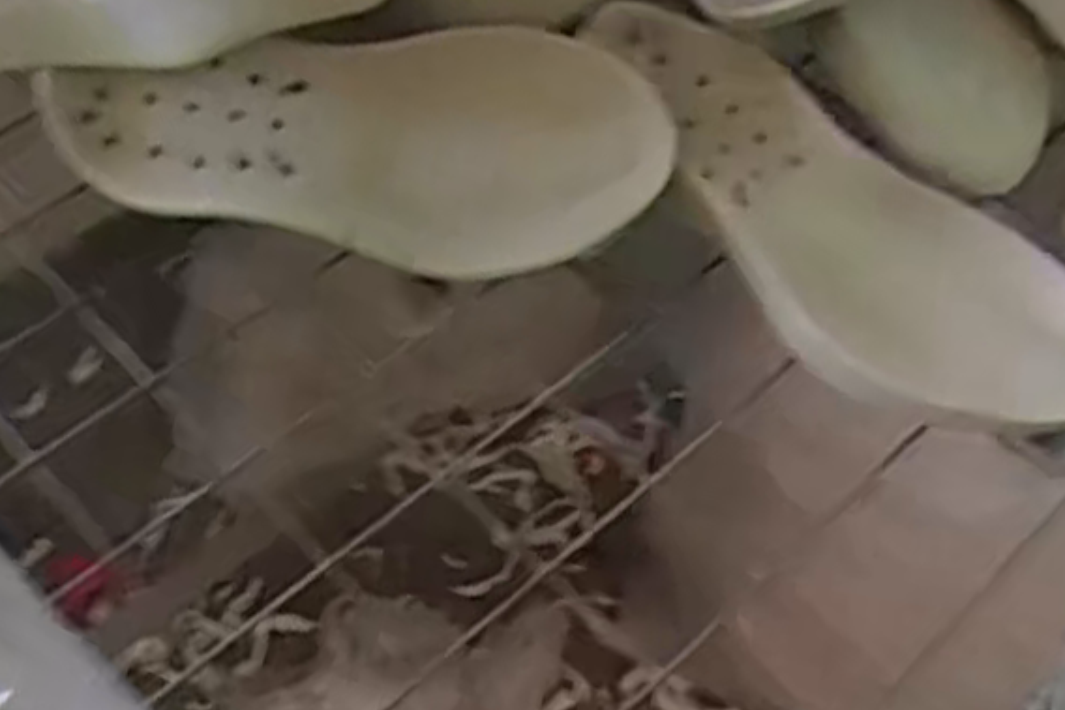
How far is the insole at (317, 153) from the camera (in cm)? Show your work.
Opposite edges: (77, 173), (677, 129)
Actual size ≈ 30.3 cm
Apparent size = √((677 − 77)² + (173 − 129)²) = 602 px
Focal length ≈ 1350 px
Depth = focal length × actual size ÷ apparent size = 1350 × 30.3 ÷ 602 = 67.9 cm
